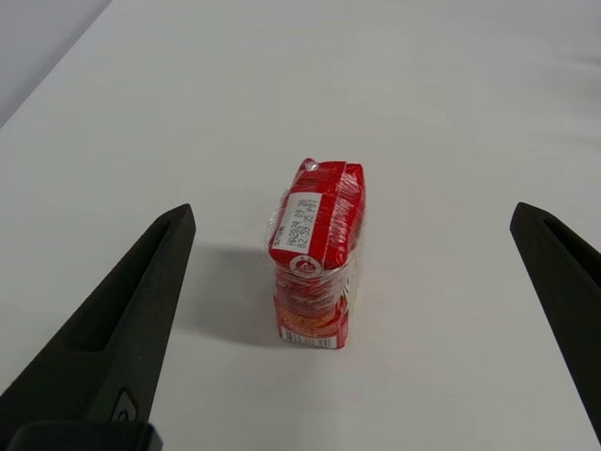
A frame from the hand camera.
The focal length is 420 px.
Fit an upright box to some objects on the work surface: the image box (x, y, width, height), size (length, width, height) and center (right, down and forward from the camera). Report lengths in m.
1. red snack package: [268, 159, 97, 190], [0.051, 0.032, 0.086], [0.009, 0.020, 0.188] m

